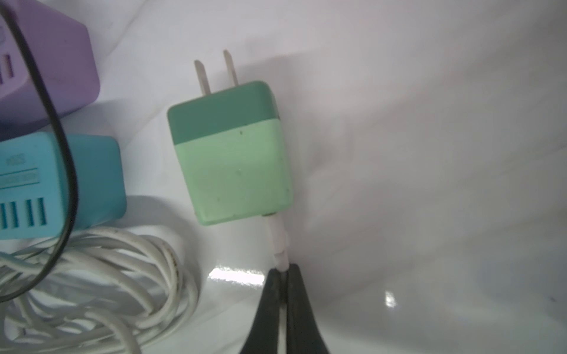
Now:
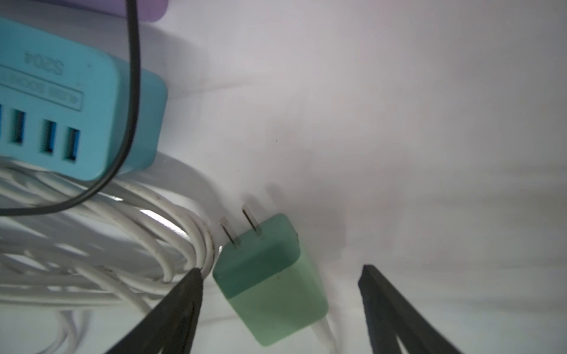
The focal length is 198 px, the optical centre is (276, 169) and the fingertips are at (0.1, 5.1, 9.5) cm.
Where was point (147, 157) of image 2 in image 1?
[116, 204]
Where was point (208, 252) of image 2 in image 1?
[171, 269]
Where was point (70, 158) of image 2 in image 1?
[44, 221]
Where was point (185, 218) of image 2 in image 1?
[142, 242]
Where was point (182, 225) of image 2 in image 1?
[140, 249]
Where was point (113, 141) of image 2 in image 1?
[65, 195]
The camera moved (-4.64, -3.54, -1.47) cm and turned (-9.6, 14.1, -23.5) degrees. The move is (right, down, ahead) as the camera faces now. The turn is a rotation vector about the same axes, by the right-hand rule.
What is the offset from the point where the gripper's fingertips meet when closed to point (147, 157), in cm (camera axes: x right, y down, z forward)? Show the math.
Match in image 1: (116, 204)
Lens distortion: small
Corrected for the turn = (116, 204) rotated by (9.6, -14.1, 23.5) degrees = (17, 77)
Shift in x = 17 - 147 = -130 px
Pixels from centre = 17 - 276 = -259 px
Depth = (focal length * move right - pixels from centre * move ahead) / shift = (198 * (-4.64) - (-259) * (-1.47)) / (-130) = (-918.72 - 380.73) / (-130) = -1299.45 / (-130) = 10.0 cm
Right of the camera = (x - centre x) * depth / focal length = (147 - 276) * 10.0 / 198 = -6.5 cm
Down from the camera = (y - centre y) * depth / focal length = (157 - 169) * 10.0 / 198 = -0.6 cm
Offset = (right, down, depth) - fingertips = (-6.5, -0.6, 10.0) - (0.1, 5.1, 9.5) = (-6.6, -5.7, 0.5) cm
Would the fingertips close on that exact spot? no
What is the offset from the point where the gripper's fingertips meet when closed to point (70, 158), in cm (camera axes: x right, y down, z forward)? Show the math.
Match in image 1: (44, 221)
Lens distortion: small
Corrected for the turn = (44, 221) rotated by (9.6, -14.1, 23.5) degrees = (-123, 48)
Shift in x = -123 - 70 = -193 px
Pixels from centre = -123 - 276 = -399 px
Depth = (focal length * move right - pixels from centre * move ahead) / shift = (198 * (-4.64) - (-399) * (-1.47)) / (-193) = (-918.72 - 586.53) / (-193) = -1505.25 / (-193) = 7.8 cm
Right of the camera = (x - centre x) * depth / focal length = (70 - 276) * 7.8 / 198 = -8.1 cm
Down from the camera = (y - centre y) * depth / focal length = (158 - 169) * 7.8 / 198 = -0.4 cm
Offset = (right, down, depth) - fingertips = (-8.1, -0.4, 7.8) - (0.1, 5.1, 9.5) = (-8.2, -5.5, -1.7) cm
Would the fingertips close on that exact spot? no
